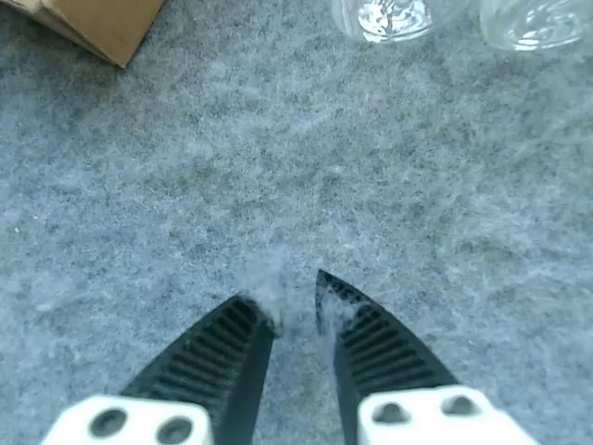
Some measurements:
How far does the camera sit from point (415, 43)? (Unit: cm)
13.4 cm
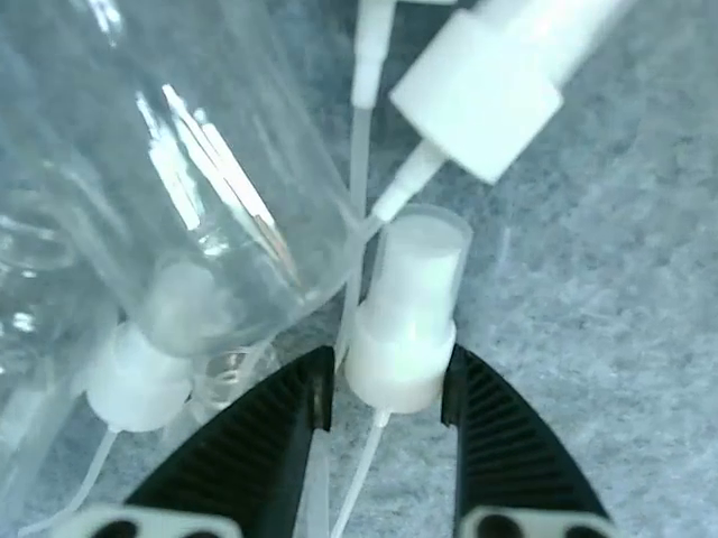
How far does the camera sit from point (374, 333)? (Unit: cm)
10.2 cm
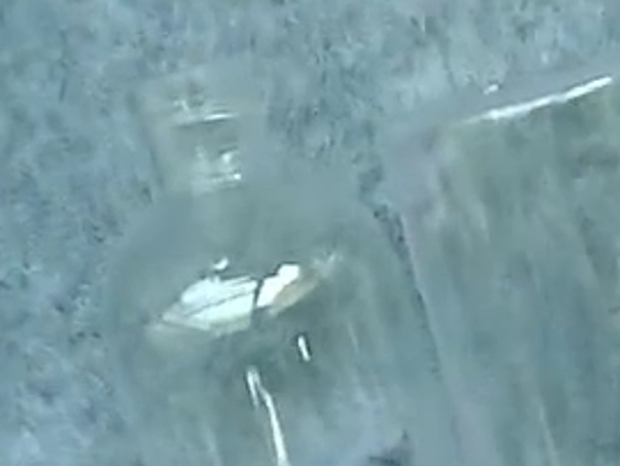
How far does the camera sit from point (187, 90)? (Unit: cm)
16.0 cm
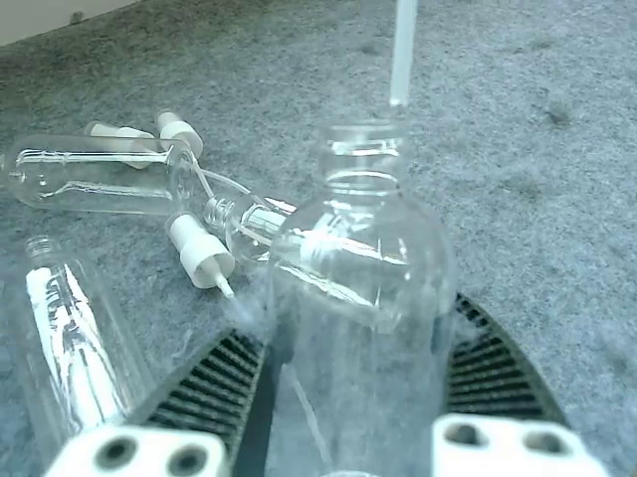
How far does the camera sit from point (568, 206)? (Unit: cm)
26.1 cm
